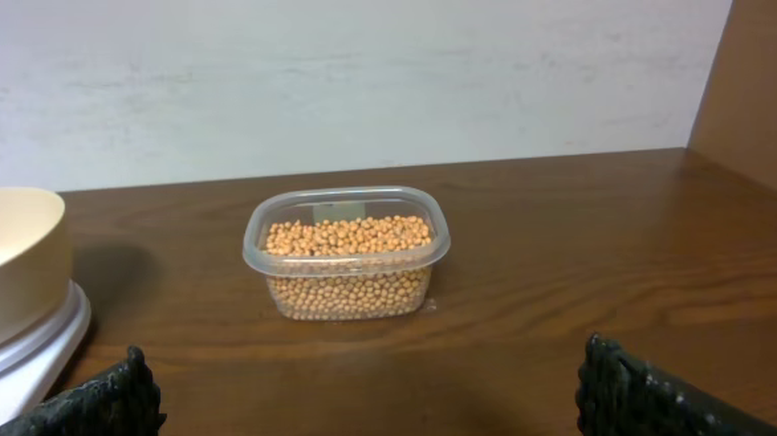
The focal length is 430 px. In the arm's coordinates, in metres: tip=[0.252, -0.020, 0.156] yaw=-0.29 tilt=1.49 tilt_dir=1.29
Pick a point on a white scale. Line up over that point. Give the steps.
White scale: pixel (4, 371)
Going straight down, the gripper lands: below the picture
Offset right in the picture ≈ -0.246 m
Offset up in the picture ≈ 0.138 m
Picture right, in the arm's axes = (cos(yaw), sin(yaw)) = (cos(-0.29), sin(-0.29)) = (0.958, -0.286)
Picture up, in the arm's axes = (-sin(yaw), cos(yaw)) = (0.286, 0.958)
Move = offset right × picture right + offset up × picture up = -0.246 × (0.958, -0.286) + 0.138 × (0.286, 0.958) = (-0.196, 0.203) m
Target = tip + move = (0.252, -0.020) + (-0.196, 0.203) = (0.056, 0.183) m
Distance to move = √((-0.196)² + 0.203²) = 0.282 m
Lined up before the move (within 0.02 m)? 0.282 ≥ 0.02, so no
